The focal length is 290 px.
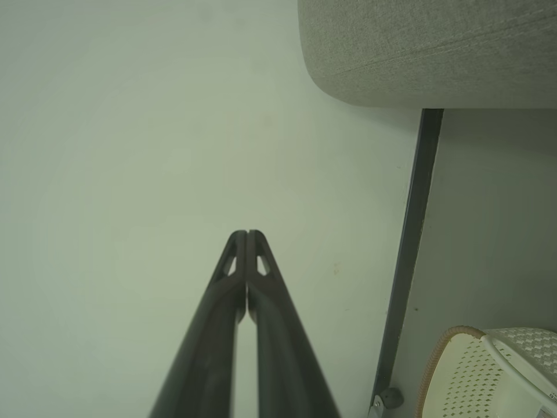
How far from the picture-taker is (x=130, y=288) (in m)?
0.59

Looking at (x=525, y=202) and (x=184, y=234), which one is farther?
(x=184, y=234)

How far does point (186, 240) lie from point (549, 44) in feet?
1.86

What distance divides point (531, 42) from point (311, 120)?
1.407 feet

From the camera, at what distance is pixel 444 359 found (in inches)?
17.71

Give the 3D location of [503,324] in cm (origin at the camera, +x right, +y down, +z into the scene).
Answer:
(39.2, 20.1, 49.0)

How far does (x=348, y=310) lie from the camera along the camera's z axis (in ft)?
2.40

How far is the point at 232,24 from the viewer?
18.94 inches

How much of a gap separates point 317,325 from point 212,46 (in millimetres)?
659

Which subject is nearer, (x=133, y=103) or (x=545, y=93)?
(x=545, y=93)

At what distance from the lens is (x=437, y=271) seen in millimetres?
640

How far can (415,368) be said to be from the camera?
0.70 metres

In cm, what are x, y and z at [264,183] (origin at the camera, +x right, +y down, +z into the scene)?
(-3.0, -5.1, 58.2)

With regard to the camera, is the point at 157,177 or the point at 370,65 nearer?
the point at 370,65

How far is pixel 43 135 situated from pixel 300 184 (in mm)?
478

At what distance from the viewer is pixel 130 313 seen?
1.999 feet

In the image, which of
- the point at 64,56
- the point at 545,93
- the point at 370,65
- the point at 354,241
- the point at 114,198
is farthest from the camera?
the point at 354,241

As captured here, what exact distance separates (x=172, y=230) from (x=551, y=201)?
63.5 cm

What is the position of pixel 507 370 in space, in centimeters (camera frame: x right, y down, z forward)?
(27.8, 19.6, 33.5)

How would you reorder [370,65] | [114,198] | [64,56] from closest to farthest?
[370,65] → [64,56] → [114,198]

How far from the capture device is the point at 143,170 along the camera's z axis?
1.717ft

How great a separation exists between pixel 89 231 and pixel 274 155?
397 mm

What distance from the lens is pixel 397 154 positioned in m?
0.62
